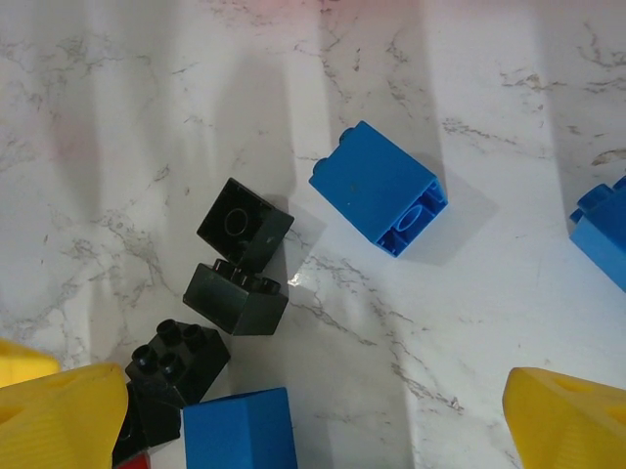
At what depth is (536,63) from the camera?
0.153m

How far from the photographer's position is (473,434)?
0.136m

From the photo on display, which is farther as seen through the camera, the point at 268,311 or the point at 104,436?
the point at 268,311

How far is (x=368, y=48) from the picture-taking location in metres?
0.190

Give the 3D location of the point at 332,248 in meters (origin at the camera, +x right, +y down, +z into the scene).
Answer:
(0.009, 0.005, 0.176)

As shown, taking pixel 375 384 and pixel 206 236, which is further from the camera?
pixel 206 236

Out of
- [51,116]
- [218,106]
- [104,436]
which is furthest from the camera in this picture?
[51,116]

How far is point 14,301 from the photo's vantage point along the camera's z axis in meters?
0.279

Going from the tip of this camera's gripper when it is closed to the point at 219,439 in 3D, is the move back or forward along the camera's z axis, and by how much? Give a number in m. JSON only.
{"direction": "forward", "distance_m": 0.051}

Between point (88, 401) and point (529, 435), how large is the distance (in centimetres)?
9.5

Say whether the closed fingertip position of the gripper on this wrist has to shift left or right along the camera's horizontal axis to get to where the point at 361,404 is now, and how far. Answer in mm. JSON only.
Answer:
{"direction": "right", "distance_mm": 19}

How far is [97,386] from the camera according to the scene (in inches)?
3.26

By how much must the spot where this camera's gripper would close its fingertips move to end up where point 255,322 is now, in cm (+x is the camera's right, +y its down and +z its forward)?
(-2.5, 0.0, 7.1)

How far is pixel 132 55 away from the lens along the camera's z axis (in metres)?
0.279

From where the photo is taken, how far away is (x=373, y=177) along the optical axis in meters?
0.140

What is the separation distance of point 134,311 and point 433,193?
17.8cm

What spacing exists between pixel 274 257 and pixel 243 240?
0.88 inches

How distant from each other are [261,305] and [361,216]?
5.8 centimetres

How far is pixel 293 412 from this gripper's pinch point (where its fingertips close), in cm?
8.5

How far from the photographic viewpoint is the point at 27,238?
0.289 m

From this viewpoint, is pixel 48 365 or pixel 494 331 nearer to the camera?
pixel 494 331

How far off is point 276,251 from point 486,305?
96mm

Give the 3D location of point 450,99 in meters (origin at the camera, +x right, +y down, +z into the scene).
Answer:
(0.060, -0.060, 0.166)

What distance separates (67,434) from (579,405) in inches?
3.80

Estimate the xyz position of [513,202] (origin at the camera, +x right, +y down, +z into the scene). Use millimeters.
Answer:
(77, -13, 147)

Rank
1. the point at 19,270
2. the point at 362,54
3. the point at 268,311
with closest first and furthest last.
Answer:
the point at 268,311 → the point at 362,54 → the point at 19,270

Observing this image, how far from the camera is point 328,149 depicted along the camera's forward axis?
0.617 ft
